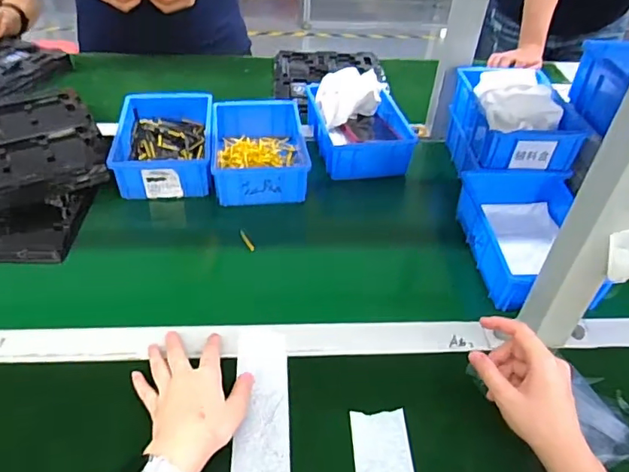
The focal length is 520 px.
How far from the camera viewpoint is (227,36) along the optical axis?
1.18m

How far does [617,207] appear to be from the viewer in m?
0.44

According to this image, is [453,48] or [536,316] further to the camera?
[453,48]

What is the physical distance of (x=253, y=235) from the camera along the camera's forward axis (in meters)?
0.82

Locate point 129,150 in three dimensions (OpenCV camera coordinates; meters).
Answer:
(-0.280, -0.127, 0.785)

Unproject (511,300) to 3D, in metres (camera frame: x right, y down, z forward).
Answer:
(0.226, 0.075, 0.595)

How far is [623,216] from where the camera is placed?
0.45m

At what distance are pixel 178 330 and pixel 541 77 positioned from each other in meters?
0.66

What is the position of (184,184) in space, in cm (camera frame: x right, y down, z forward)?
(-18.2, -7.1, 73.0)

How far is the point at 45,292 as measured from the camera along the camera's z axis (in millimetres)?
813

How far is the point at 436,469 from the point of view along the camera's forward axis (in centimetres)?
45.3

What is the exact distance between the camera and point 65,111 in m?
0.85

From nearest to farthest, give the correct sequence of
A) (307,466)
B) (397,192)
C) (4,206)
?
(307,466), (4,206), (397,192)

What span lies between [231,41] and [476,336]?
0.90 metres

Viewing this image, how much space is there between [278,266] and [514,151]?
39.5 centimetres

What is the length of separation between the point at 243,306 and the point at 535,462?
1.801 ft

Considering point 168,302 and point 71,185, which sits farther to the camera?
point 168,302

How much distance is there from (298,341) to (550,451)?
26.8 cm

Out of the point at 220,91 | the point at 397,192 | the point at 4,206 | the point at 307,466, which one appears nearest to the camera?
the point at 307,466

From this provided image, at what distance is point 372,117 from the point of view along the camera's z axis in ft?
3.02

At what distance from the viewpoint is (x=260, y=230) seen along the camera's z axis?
0.82 m

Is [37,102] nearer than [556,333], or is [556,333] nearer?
[556,333]

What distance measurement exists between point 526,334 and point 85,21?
1.11 m
